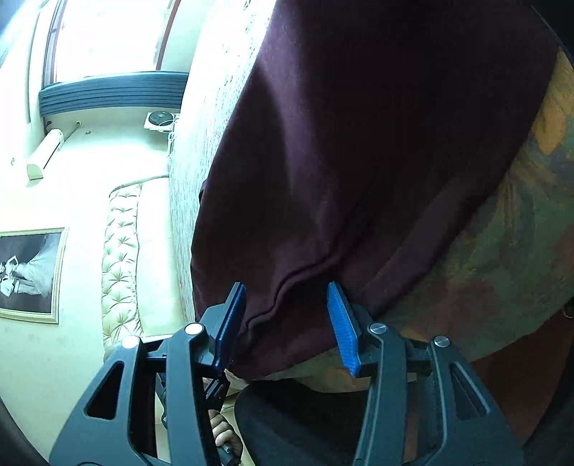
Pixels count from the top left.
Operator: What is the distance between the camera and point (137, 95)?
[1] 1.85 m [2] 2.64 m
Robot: [1] 1.85 m
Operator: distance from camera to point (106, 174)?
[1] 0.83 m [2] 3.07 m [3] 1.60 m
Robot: [3] 1.60 m
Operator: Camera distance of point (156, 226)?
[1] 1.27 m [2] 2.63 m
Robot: [1] 1.27 m
